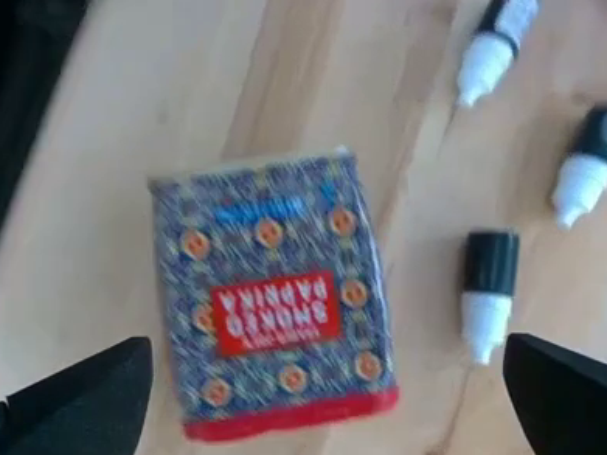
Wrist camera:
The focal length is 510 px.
Operator: The patterned smoked paprika tin at [267, 257] width in cm? Roughly is fine. Leave out the unit.
Robot: 7
Operator: How far is the patterned smoked paprika tin at [267, 257] from me, looking through this camera in cm? Roughly is fine. Leave out the unit.
Robot: 15
